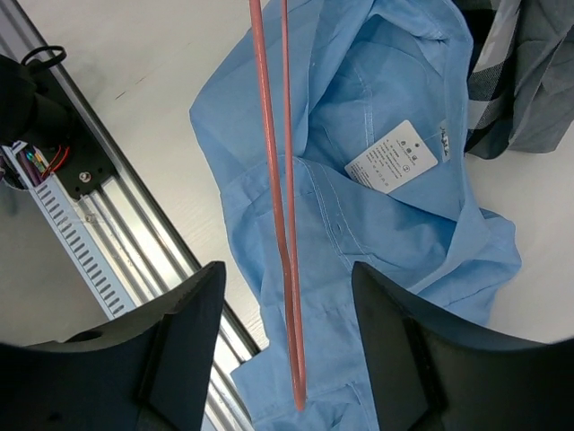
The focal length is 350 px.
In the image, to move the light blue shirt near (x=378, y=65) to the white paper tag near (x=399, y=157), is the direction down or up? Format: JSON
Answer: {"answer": "down"}
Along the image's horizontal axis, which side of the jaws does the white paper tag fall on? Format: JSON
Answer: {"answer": "right"}
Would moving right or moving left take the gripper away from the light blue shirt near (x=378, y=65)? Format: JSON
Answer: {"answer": "left"}
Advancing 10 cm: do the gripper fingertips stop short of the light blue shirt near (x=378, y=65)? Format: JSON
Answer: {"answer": true}
